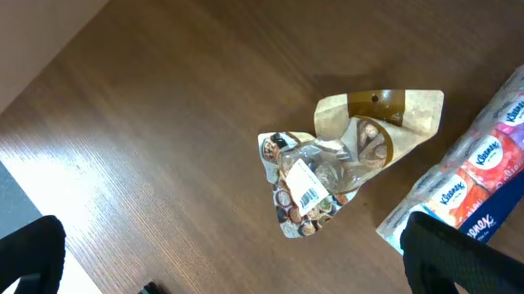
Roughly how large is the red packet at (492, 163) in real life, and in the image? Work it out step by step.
Real span ≈ 5.4 cm
Opposite edges: (476, 180), (513, 143)
Apparent span = √((513 - 476)² + (180 - 143)²) = 52 px
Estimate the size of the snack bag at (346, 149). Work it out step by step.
Real span ≈ 20.5 cm
Opposite edges: (273, 191), (442, 96)
Apparent span = √((442 - 273)² + (191 - 96)²) = 194 px
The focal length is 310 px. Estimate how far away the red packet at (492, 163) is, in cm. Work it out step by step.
Depth = focal length × real span / apparent span = 310 × 5.4 / 52 = 32.2 cm
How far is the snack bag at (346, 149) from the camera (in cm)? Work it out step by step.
Depth = focal length × real span / apparent span = 310 × 20.5 / 194 = 32.8 cm
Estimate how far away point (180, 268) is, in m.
0.397
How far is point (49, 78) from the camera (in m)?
0.481
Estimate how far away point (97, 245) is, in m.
0.419
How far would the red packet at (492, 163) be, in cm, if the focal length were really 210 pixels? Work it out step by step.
Depth = focal length × real span / apparent span = 210 × 5.4 / 52 = 21.8 cm
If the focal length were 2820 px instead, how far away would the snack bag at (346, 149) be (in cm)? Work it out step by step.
Depth = focal length × real span / apparent span = 2820 × 20.5 / 194 = 298.0 cm
